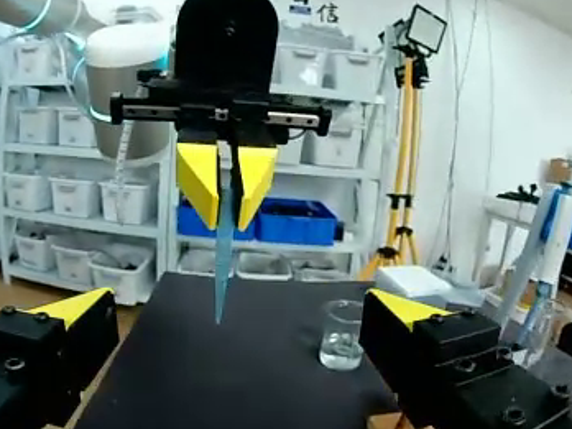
Question: Which one is less deep in the scene, the spot at pixel column 525, row 147 or the spot at pixel column 270, row 352?
Answer: the spot at pixel column 270, row 352

Question: What's the camera depth reading for the spot at pixel column 438, row 125 (meters)?
Answer: 2.45 meters

Question: When you look at this picture and think about how far things are from the camera, which would you say is nearer, the spot at pixel column 406, row 48 or the spot at pixel column 281, row 0?
Answer: the spot at pixel column 406, row 48

Question: From this vantage point, how far off is the spot at pixel column 17, row 20 (meters)?
Answer: 0.37 meters

Question: Please report the distance between the lens and the spot at pixel column 467, row 89. Answer in meters.
Answer: 2.44 meters

